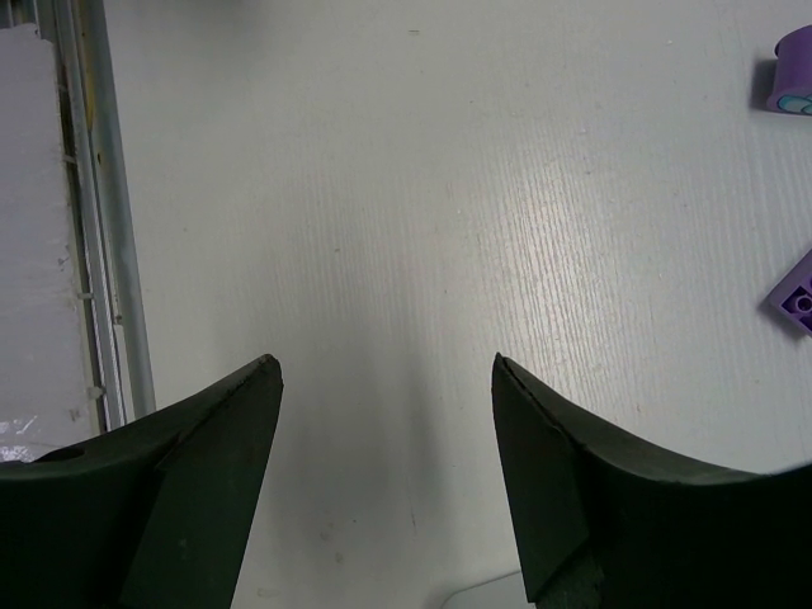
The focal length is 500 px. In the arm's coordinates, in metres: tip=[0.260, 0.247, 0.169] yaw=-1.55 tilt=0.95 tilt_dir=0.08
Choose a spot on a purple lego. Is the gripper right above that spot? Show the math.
Purple lego: pixel (791, 95)
Where the gripper would land: (416, 353)
Offset right in the picture ≈ 0.204 m
Offset up in the picture ≈ 0.141 m
Picture right, in the arm's axes = (cos(yaw), sin(yaw)) = (cos(-1.55), sin(-1.55)) = (0.021, -1.000)
Picture up, in the arm's axes = (-sin(yaw), cos(yaw)) = (1.000, 0.021)
Move = offset right × picture right + offset up × picture up = 0.204 × (0.021, -1.000) + 0.141 × (1.000, 0.021) = (0.145, -0.201) m
Target = tip + move = (0.260, 0.247) + (0.145, -0.201) = (0.405, 0.046) m
Length of the move = √(0.145² + (-0.201)²) = 0.248 m
Lined up (within 0.02 m)? 0.248 ≥ 0.02, so no
